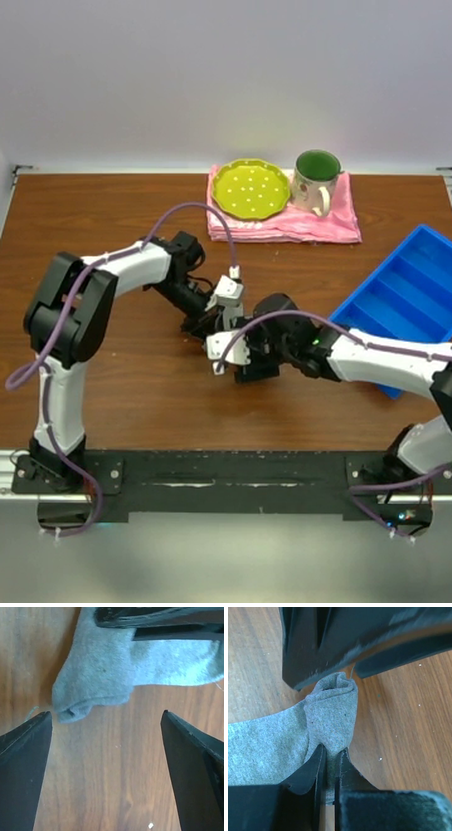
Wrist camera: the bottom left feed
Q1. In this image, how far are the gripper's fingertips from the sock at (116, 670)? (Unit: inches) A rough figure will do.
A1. 1

